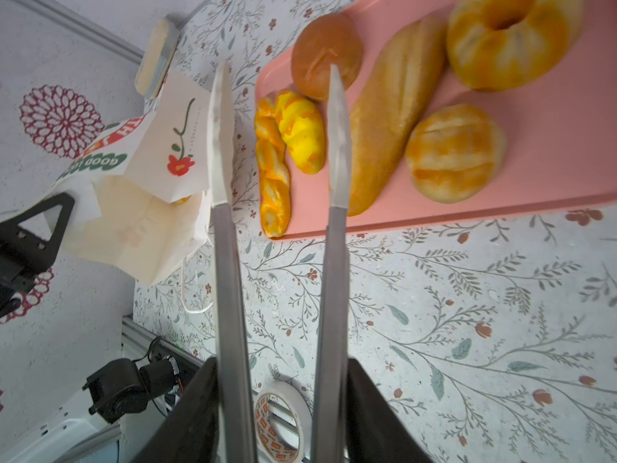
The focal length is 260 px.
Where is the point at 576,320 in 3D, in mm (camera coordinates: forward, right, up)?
(225, 207, -65)

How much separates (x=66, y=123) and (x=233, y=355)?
0.851 meters

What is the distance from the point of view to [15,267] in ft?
0.812

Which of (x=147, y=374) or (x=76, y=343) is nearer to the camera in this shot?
(x=147, y=374)

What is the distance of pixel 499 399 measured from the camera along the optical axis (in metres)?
0.249

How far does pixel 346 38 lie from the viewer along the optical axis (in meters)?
0.304

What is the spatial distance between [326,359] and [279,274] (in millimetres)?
311

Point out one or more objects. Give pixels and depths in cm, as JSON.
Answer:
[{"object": "tape roll", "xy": [267, 404], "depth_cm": 39.4}, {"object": "pink tray", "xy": [576, 132], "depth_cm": 22.5}, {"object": "braided roll", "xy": [272, 180], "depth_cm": 37.0}]

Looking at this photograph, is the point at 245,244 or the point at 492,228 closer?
the point at 492,228

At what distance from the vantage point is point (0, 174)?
1.662 ft

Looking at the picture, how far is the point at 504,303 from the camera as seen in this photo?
9.79 inches

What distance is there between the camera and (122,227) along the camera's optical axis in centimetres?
36.0

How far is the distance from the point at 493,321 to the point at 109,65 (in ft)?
3.286

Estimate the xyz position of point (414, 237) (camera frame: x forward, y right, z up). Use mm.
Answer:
(291, 112, -5)

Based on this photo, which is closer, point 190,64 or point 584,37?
point 584,37

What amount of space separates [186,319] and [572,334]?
569 millimetres

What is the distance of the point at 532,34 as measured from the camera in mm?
205

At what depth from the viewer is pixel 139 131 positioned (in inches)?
12.11
